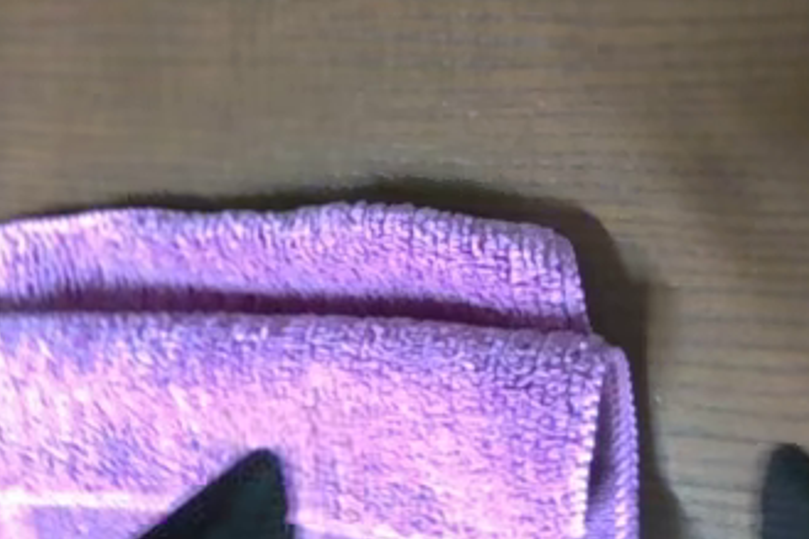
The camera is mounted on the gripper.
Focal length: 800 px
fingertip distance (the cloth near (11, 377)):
0.17 metres
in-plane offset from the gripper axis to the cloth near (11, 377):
0.13 metres to the left, 0.05 metres down
